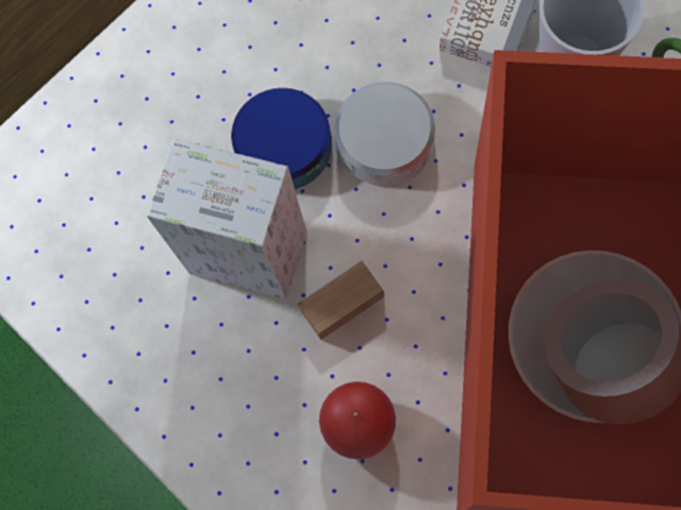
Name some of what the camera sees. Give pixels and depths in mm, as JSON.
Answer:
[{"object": "can", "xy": [384, 133], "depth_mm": 931}, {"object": "cup", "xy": [588, 26], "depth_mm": 963}, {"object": "block", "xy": [341, 300], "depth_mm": 906}, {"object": "box", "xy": [229, 217], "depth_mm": 783}]

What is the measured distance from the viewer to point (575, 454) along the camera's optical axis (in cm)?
88.3

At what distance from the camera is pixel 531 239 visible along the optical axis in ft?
3.058

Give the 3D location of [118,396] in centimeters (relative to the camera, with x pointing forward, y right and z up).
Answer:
(91.9, -18.5, -11.8)

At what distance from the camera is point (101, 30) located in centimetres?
126.6

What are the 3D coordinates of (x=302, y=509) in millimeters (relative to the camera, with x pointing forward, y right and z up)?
(886, -30, -204)

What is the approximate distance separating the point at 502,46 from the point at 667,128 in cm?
18.6

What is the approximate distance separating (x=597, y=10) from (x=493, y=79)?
0.248 meters

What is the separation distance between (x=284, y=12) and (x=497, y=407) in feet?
1.322

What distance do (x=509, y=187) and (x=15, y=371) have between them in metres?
0.928

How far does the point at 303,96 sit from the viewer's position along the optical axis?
3.098ft

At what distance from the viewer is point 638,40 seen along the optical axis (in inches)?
38.52

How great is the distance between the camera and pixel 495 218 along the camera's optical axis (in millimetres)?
713

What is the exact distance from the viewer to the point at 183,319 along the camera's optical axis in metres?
0.933

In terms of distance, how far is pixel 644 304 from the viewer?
0.846 metres
